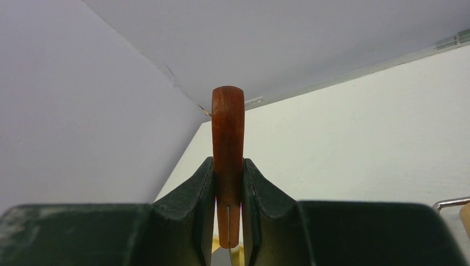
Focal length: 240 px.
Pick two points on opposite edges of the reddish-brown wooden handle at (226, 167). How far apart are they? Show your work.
True size ~ 1.3 cm
Edge pixels: (214, 167), (242, 167)
Size in the image = 242 - 214 = 28 px
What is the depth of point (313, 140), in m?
0.34
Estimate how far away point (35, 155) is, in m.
0.46
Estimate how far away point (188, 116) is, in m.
0.68
